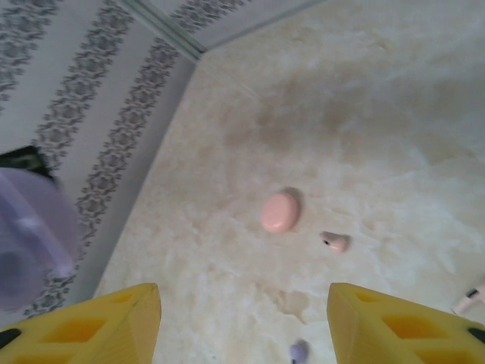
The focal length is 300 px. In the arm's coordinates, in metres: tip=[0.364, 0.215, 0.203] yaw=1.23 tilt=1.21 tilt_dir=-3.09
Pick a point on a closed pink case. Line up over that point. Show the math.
Closed pink case: pixel (279, 212)
Going straight down, the gripper lands at: (439, 343)
Gap right in the image ≈ -0.113 m
Gap up in the image ≈ 0.140 m
Image right, in the arm's axes = (cos(yaw), sin(yaw)) = (cos(1.23), sin(1.23)) = (0.334, 0.942)
Image up, in the arm's axes = (-sin(yaw), cos(yaw)) = (-0.942, 0.334)
Move = gap right × image right + gap up × image up = -0.113 × (0.334, 0.942) + 0.140 × (-0.942, 0.334) = (-0.170, -0.060) m
Target = tip + move = (0.364, 0.215) + (-0.170, -0.060) = (0.194, 0.155) m
Length of the move = √((-0.170)² + (-0.060)²) = 0.180 m
Lined up before moving (within 0.02 m)? 0.180 ≥ 0.02, so no
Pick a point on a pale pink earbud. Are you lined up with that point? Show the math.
Pale pink earbud: pixel (335, 242)
Going straight down, the gripper lands at: (439, 343)
Gap right in the image ≈ -0.057 m
Gap up in the image ≈ 0.090 m
Image right, in the arm's axes = (cos(yaw), sin(yaw)) = (cos(1.23), sin(1.23)) = (0.334, 0.942)
Image up, in the arm's axes = (-sin(yaw), cos(yaw)) = (-0.942, 0.334)
Move = gap right × image right + gap up × image up = -0.057 × (0.334, 0.942) + 0.090 × (-0.942, 0.334) = (-0.104, -0.024) m
Target = tip + move = (0.364, 0.215) + (-0.104, -0.024) = (0.260, 0.191) m
Length of the move = √((-0.104)² + (-0.024)²) = 0.107 m
Lined up (within 0.02 m)? 0.107 ≥ 0.02, so no
